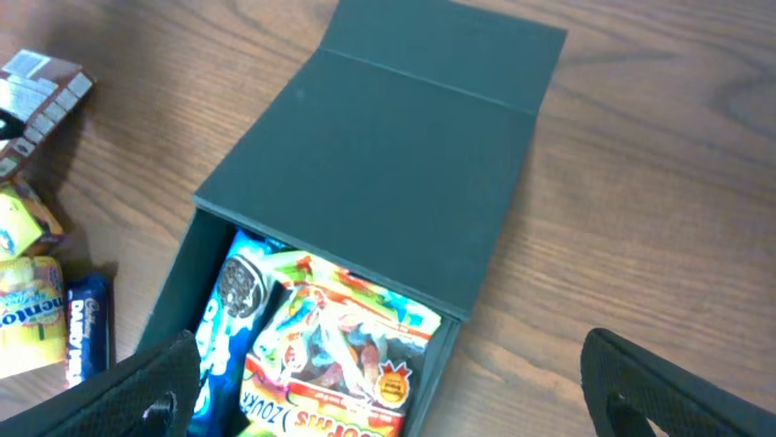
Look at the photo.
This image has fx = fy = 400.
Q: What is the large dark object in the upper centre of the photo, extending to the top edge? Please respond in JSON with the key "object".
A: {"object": "open box lid"}
Q: Determine the axial distance between the fingertips and the spot at pixel (340, 352). Use metres.
A: The forward distance from the fingertips along the tool axis to the spot at pixel (340, 352) is 0.155m.
Q: to reach the spot at pixel (340, 352) do the jaws go right? Answer yes or no.
A: no
Q: From the tips of the fingers, how far is it to the lid at pixel (400, 145), in metres?
A: Straight-line range from the fingertips to the lid at pixel (400, 145): 0.222m.
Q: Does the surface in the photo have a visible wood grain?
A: Yes, the surface has a visible wood grain.
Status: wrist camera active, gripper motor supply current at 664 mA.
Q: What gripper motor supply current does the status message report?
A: 664 mA
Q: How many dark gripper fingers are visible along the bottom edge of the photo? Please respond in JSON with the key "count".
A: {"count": 2}
